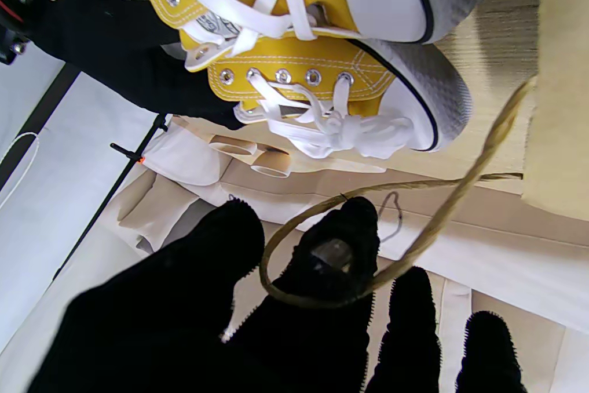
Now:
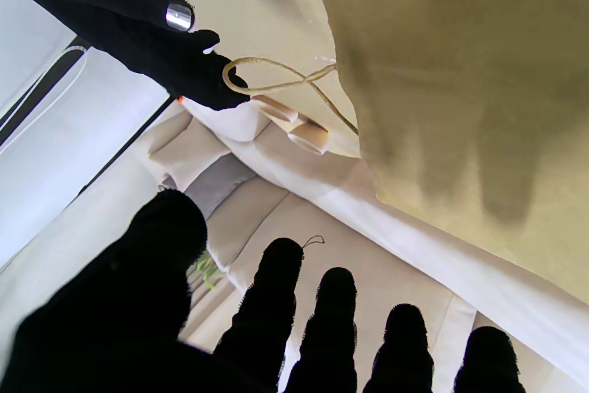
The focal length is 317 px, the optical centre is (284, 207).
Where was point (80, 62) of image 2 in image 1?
[33, 147]
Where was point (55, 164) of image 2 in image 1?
[24, 254]
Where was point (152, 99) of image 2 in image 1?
[114, 168]
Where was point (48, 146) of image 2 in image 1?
[14, 237]
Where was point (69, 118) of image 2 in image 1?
[32, 203]
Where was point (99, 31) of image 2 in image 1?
moved
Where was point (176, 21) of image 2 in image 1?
moved
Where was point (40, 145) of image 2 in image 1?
[5, 237]
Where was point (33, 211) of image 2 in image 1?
[8, 309]
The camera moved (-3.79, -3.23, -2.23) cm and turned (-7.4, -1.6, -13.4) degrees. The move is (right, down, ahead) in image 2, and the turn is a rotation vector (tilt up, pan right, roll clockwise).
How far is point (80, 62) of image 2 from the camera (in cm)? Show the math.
Same point in image 1: (33, 147)
Lens distortion: small
Corrected for the turn = (33, 147) rotated by (7.4, 1.6, 13.4) degrees = (62, 48)
Shift in x = 62 − 80 = -18 px
Pixels from centre = 62 − 284 = -222 px
Depth = (focal length × move right − pixels from centre × move ahead) / shift = (317 × (-3.79) − (-222) × (-2.23)) / (-18) = (-1201.43 − 495.06) / (-18) = -1696.49 / (-18) = 94.2 cm
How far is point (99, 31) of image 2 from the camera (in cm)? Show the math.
Same point in image 1: it moved, so can't triangulate
Estimated depth ≈ 22.6 cm
